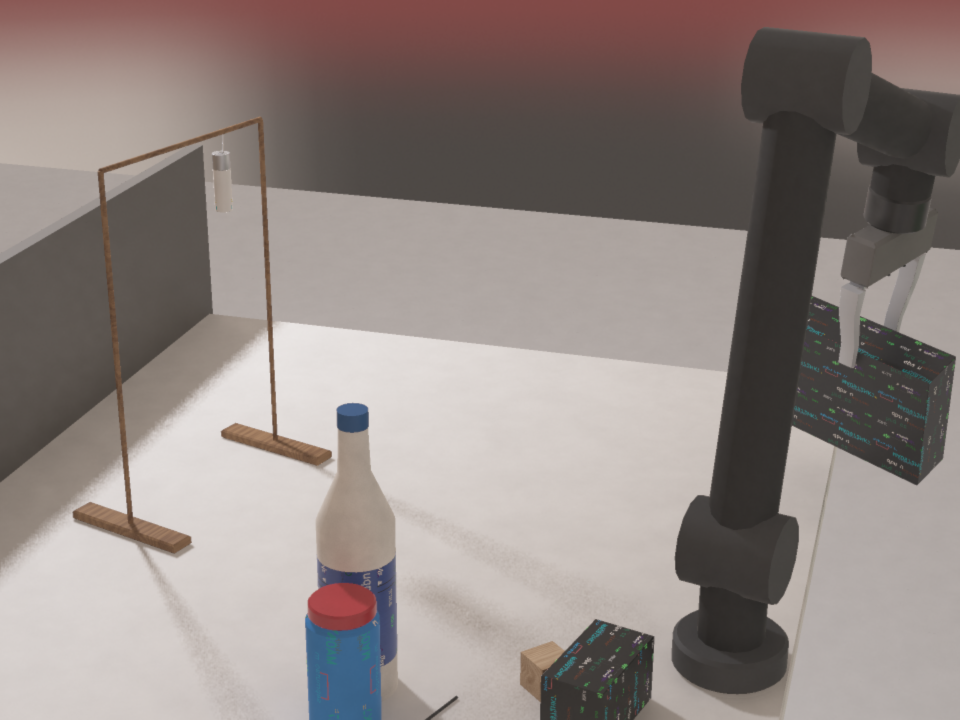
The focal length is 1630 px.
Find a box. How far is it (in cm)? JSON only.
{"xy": [875, 395], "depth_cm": 190.9}
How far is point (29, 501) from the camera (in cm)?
198.6
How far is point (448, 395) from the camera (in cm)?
228.8
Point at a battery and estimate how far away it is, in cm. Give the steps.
Pixel: (222, 181)
Edges: (220, 151), (223, 211)
Apparent span = sqrt((223 - 220)**2 + (211 - 151)**2) = 60 px
Physical span ~ 7.2 cm
Distance from the camera = focal length * physical span / apparent span = 1630 * 7.2 / 60 = 195.6 cm
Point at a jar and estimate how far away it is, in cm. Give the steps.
Pixel: (343, 654)
Edges: (306, 652), (379, 651)
Apparent span = sqrt((379 - 306)**2 + (652 - 651)**2) = 73 px
Physical span ~ 6.7 cm
Distance from the camera = focal length * physical span / apparent span = 1630 * 6.7 / 73 = 149.6 cm
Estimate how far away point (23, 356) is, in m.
2.052
